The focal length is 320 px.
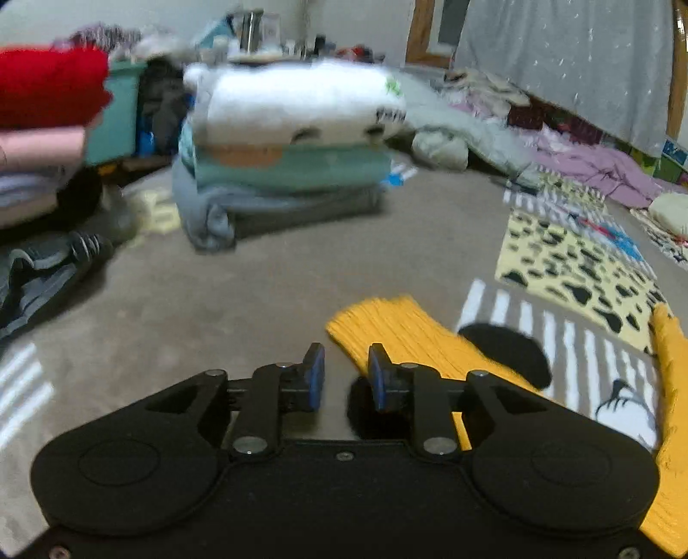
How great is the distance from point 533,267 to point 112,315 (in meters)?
0.392

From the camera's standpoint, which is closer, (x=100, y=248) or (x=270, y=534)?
(x=270, y=534)

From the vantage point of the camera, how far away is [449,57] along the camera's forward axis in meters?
1.333

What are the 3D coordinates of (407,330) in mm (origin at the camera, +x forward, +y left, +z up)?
(192, -38, -33)

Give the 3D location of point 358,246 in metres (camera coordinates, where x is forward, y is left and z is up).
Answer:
(0.293, -0.011, 0.028)

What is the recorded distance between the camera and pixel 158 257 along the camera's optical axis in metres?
0.235

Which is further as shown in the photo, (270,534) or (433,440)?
(433,440)

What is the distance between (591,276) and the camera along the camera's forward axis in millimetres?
315

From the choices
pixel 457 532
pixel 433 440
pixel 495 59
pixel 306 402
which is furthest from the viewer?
pixel 495 59

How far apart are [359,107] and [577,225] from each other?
47.8 cm

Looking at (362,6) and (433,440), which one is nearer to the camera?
(433,440)

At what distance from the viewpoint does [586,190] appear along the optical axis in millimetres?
800

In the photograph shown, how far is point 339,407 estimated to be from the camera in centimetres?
15.5

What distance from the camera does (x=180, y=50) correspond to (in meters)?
0.841

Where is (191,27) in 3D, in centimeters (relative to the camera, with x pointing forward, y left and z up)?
(98.9, 69.8, 112.7)

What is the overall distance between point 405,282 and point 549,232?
1.038ft

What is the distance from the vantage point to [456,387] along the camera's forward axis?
0.094 metres

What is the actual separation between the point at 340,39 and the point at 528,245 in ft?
6.084

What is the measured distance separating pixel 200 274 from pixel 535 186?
0.731 meters

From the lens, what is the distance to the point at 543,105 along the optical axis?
1.150 m

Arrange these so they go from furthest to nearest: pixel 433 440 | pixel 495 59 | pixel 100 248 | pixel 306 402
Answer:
pixel 495 59 → pixel 100 248 → pixel 306 402 → pixel 433 440

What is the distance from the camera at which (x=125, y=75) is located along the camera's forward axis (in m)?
0.601

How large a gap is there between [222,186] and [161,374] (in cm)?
15.2
